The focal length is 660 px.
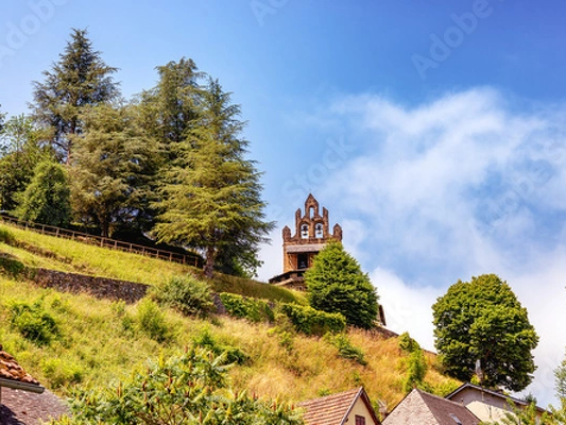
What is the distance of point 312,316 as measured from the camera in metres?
40.8

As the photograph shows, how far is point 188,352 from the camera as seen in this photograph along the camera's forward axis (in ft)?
37.2

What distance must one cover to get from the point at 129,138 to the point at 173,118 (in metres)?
6.38

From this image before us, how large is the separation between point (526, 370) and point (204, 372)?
36680 millimetres

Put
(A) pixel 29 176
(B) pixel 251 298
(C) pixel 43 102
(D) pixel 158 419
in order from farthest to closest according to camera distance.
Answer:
(C) pixel 43 102 > (A) pixel 29 176 > (B) pixel 251 298 > (D) pixel 158 419

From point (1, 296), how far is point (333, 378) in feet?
51.5

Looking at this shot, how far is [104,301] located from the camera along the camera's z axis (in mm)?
32698

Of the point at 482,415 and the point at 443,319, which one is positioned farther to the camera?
the point at 443,319

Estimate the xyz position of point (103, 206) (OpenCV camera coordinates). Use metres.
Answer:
(-13.04, -0.42, 48.33)

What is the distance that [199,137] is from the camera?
5106 centimetres

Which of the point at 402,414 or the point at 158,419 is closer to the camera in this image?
the point at 158,419

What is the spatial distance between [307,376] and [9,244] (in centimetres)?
1803

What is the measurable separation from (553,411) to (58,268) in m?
32.4

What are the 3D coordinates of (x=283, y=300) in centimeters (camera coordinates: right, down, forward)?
(0, 600, 4526)

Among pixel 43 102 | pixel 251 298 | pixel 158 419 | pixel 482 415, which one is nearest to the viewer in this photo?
pixel 158 419

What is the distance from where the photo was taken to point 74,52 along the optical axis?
57.3 meters

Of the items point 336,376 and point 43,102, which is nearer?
point 336,376

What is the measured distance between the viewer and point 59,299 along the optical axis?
97.7 ft

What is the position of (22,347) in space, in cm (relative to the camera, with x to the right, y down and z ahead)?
(-943, 491, 2418)

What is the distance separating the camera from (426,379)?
38887 millimetres

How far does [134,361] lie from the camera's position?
2648 cm

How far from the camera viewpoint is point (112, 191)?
155 feet

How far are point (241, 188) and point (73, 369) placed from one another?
2364 cm
